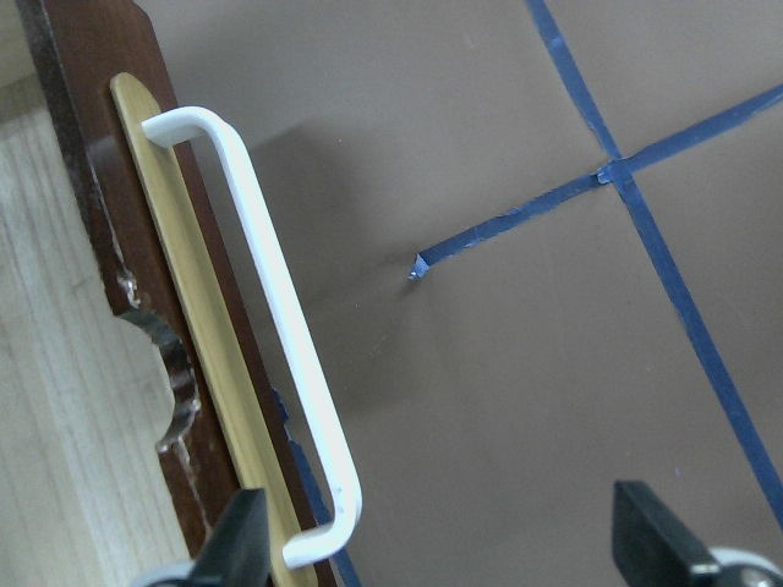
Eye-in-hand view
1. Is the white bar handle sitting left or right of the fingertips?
Left
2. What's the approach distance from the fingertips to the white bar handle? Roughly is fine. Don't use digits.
Five centimetres
